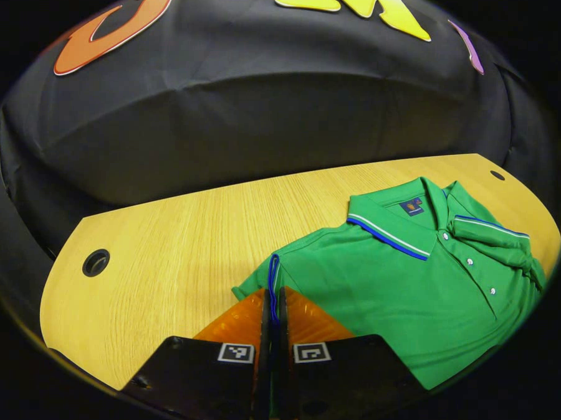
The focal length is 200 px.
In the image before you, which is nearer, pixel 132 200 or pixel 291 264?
pixel 291 264

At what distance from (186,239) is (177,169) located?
0.134 metres

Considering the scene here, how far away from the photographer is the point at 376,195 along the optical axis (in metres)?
0.232

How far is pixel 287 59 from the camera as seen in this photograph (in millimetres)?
188

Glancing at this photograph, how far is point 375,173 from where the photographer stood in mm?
281

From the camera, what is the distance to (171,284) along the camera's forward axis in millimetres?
154

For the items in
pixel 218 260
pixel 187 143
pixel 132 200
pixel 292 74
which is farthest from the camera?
pixel 132 200

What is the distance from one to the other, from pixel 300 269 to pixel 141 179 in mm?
277

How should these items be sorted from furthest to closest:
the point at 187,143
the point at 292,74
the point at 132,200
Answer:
the point at 132,200, the point at 187,143, the point at 292,74

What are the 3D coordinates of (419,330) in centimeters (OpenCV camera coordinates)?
(11.3, 11.1, 10.2)

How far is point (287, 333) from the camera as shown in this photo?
0.267 ft

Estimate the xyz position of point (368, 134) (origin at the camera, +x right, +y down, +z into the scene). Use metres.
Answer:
(0.145, -0.141, 0.286)

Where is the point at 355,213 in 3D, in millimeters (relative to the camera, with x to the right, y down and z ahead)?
(81, 5, 204)

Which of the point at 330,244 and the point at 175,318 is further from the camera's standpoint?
the point at 330,244

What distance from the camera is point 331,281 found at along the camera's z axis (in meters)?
0.154

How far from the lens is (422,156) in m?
0.339

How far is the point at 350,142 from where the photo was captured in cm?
29.1

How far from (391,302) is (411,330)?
0.036m

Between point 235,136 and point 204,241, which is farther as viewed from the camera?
point 235,136

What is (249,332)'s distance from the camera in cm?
8.3

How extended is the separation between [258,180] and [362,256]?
0.201m

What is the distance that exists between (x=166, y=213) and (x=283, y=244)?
167mm

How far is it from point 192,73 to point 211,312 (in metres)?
0.300
